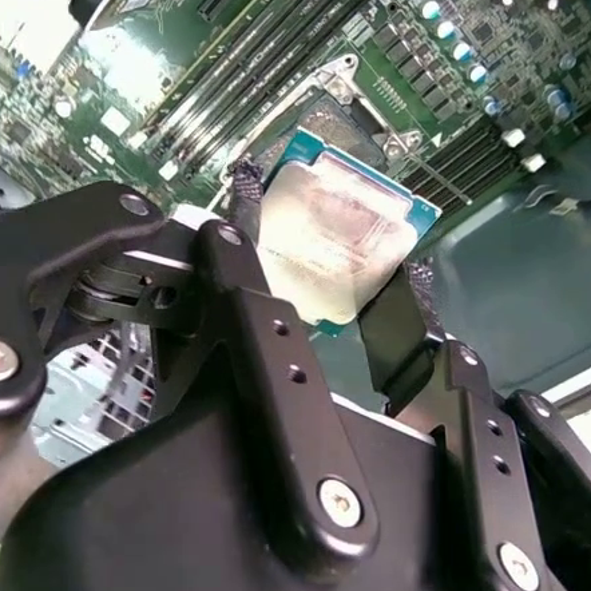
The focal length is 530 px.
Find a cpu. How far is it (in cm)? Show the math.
Pixel: (336, 234)
Opposite edges: (261, 198), (390, 275)
Apparent span = √((390 − 261)² + (275 − 198)²) = 150 px
True span ≈ 4.2 cm
Distance = focal length × true span ÷ apparent span = 530 × 4.2 ÷ 150 = 14.8 cm
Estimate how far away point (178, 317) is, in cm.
10.8
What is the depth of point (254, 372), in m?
0.076
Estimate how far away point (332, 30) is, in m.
0.264
